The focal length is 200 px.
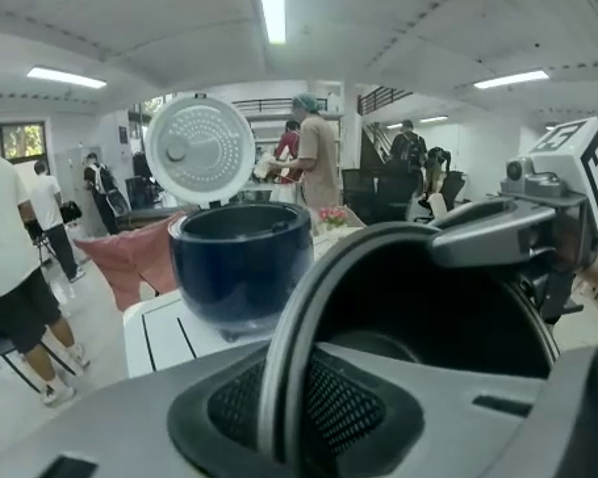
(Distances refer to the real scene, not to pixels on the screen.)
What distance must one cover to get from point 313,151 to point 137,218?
404.8cm

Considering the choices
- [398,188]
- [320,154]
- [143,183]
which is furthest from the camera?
[143,183]

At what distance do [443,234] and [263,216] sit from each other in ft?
1.32

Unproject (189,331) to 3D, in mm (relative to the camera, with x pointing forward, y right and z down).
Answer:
(354, -227, 193)

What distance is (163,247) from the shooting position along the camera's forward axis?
96.3cm

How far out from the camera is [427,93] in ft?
10.96

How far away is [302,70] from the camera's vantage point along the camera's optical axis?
2922 mm

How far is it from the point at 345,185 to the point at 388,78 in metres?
2.59

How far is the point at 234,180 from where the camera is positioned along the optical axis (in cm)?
50.1

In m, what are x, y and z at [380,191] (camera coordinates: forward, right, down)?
(2.184, 0.942, -0.558)

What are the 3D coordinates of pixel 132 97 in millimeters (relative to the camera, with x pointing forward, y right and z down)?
(2687, -3239, -2852)

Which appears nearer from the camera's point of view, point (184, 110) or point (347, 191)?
point (184, 110)

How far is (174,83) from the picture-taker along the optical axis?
108.05 inches

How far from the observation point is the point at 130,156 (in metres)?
3.77

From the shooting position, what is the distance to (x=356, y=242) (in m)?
0.13

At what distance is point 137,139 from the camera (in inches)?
153.17

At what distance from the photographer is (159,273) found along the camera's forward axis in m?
1.01

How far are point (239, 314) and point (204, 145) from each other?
0.40m

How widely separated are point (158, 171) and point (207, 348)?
0.39 meters

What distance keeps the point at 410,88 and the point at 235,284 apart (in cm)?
496.9

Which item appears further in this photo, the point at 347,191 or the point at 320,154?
the point at 347,191

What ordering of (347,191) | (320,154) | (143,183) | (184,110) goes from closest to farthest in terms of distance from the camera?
1. (184,110)
2. (320,154)
3. (347,191)
4. (143,183)

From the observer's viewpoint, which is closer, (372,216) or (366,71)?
(372,216)
